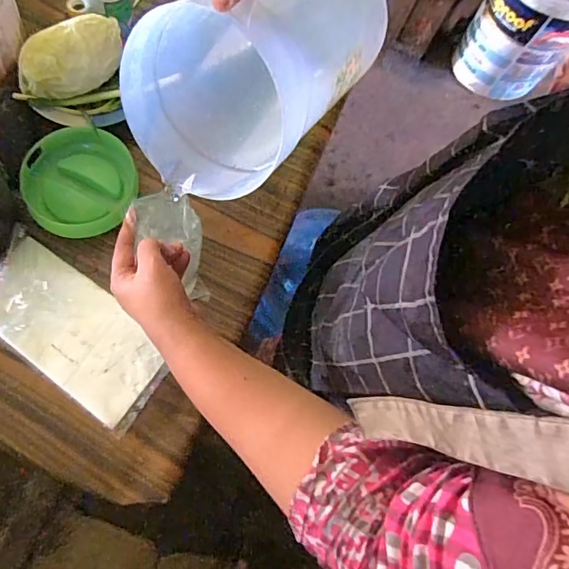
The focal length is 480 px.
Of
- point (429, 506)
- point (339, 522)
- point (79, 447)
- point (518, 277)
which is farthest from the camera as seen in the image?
point (79, 447)

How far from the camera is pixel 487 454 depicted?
0.250m

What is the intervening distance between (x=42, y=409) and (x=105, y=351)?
98 mm

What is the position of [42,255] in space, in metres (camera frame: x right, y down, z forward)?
(-0.324, -0.039, 0.581)

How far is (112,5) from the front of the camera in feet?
2.202

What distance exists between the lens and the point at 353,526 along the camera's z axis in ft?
1.066

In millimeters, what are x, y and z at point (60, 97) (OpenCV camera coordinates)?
(-318, -265, 611)

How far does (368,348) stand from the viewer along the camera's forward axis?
0.337 meters

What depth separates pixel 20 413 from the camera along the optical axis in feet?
1.676

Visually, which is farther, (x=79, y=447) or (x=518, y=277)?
(x=79, y=447)

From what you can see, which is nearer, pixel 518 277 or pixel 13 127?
pixel 518 277

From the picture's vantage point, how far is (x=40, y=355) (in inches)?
21.00

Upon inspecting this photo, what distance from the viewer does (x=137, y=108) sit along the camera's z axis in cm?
40.9

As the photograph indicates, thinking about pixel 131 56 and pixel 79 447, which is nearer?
pixel 131 56

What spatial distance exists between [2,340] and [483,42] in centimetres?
156.6

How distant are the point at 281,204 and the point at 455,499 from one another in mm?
451

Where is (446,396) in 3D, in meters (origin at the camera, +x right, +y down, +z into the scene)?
(0.075, 0.055, 0.272)

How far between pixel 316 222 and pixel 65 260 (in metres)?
0.554

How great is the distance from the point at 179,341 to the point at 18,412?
11.37 inches

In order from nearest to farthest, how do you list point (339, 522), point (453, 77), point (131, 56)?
point (339, 522) < point (131, 56) < point (453, 77)

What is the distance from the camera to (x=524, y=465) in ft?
0.756

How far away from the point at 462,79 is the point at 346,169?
54.1 cm

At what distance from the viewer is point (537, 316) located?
0.719ft
